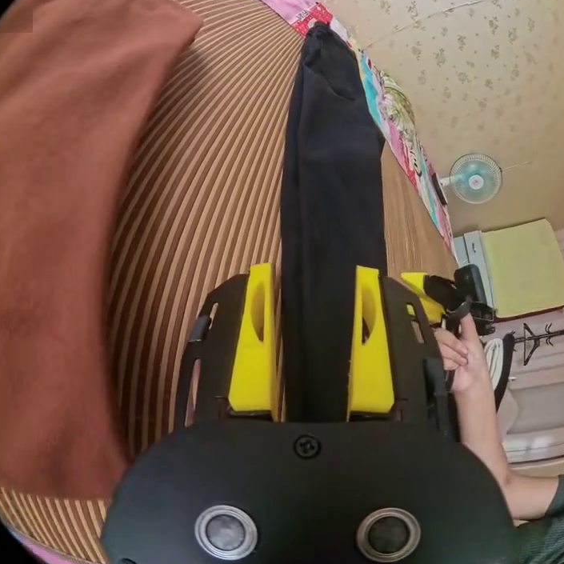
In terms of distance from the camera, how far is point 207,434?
0.052 meters

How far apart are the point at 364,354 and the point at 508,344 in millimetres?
1177

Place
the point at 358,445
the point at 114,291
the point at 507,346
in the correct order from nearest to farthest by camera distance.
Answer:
the point at 358,445 < the point at 114,291 < the point at 507,346

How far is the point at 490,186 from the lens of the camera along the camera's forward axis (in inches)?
36.51

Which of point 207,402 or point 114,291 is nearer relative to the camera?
point 207,402

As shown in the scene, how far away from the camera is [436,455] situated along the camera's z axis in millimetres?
39

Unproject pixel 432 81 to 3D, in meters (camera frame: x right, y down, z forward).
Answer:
(0.775, -1.105, 0.736)

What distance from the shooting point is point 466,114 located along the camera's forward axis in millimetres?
812

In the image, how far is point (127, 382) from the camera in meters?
0.088

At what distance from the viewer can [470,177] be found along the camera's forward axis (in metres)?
0.998

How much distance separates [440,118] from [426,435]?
1.628 metres

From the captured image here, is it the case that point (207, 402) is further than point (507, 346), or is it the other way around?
point (507, 346)

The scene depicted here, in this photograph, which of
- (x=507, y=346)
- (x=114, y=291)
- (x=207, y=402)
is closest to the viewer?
(x=207, y=402)

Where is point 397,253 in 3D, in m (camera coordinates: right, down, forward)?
(0.253, -0.063, 0.453)

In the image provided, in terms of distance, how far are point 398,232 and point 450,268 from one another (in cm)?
72.6

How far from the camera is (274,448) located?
48mm

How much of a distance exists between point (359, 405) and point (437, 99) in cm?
156.9

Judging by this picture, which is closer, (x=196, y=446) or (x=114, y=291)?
(x=196, y=446)

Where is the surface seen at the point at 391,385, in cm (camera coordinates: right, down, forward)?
(3.4, 3.4, 6.3)

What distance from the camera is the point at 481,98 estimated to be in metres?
0.677

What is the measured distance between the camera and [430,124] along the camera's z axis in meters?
0.985

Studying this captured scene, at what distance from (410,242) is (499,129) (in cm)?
134.1

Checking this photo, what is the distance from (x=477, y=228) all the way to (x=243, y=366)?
2.609 m
